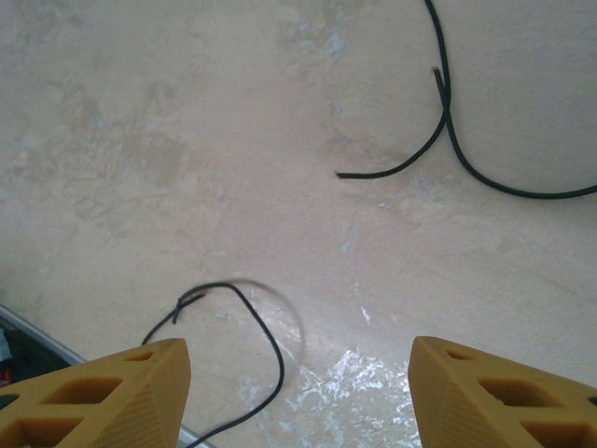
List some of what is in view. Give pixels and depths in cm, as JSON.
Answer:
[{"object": "tabletop", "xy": [140, 139], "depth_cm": 30.8}]

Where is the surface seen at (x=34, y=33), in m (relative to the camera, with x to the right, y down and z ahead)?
(-0.263, -0.189, 0.366)

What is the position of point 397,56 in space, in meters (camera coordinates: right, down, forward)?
(0.062, -0.101, 0.222)

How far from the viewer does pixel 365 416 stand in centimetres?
23.0

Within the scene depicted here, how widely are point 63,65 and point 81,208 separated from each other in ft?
0.457

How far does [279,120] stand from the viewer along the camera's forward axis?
255 millimetres

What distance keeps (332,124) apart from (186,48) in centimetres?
14.2

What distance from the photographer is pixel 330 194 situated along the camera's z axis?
240 millimetres

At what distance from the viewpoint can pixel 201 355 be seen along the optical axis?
0.282 m

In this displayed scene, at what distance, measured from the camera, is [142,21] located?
1.009ft

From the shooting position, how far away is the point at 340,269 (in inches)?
9.33

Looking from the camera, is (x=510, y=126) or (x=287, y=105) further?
(x=287, y=105)

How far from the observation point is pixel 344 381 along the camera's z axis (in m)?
0.236

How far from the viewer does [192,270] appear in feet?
0.937

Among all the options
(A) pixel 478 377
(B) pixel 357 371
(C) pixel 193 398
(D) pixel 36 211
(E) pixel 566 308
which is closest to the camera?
(A) pixel 478 377

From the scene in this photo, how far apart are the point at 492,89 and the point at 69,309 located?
38.8cm

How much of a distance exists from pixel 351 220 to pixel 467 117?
90 millimetres

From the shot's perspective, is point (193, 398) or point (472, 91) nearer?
point (472, 91)
